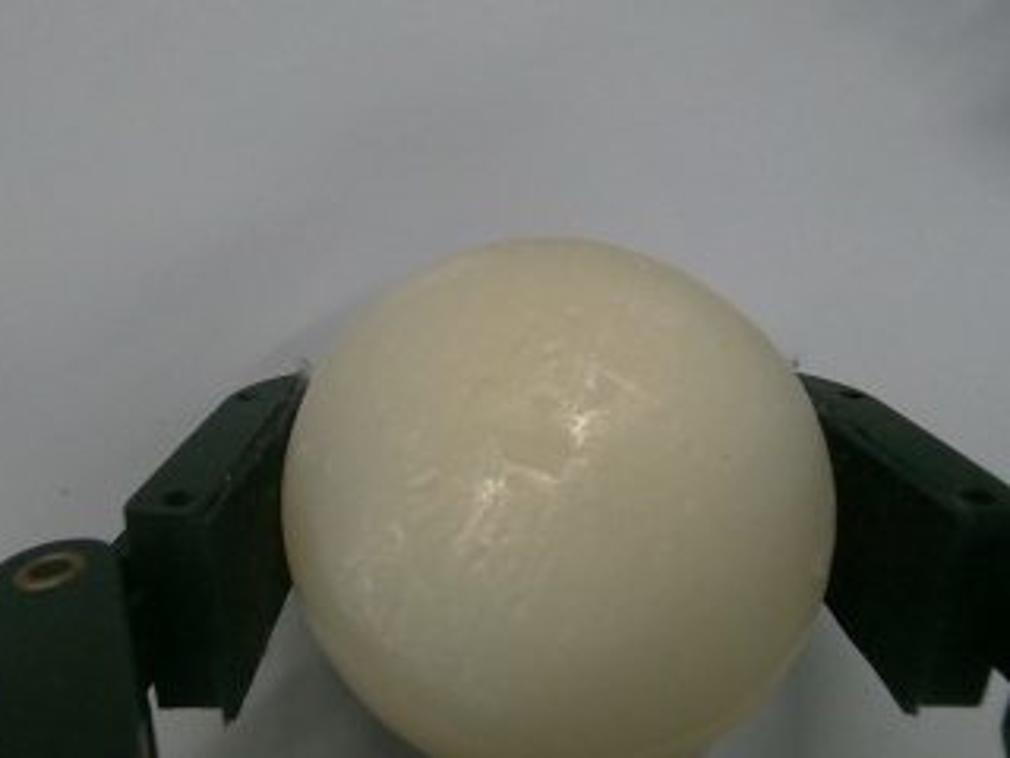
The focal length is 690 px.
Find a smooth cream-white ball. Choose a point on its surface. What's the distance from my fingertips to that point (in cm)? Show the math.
Where the fingertips would meet: pixel (529, 424), depth: about 11.4 cm
Smooth cream-white ball: pixel (560, 478), depth: about 7.0 cm
Ahead = object depth - fingertip depth = 7.0 - 11.4 = -4.4 cm
Right of the fingertips: about 0.0 cm
Down from the fingertips: about 0.3 cm
Total distance = sqrt(ahead^2 + right^2 + down^2) = sqrt((-4.4)^2 + 0.0^2 + 0.3^2) = 4.4 cm
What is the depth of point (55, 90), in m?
0.15
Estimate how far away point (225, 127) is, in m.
0.14
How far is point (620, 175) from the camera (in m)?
0.14
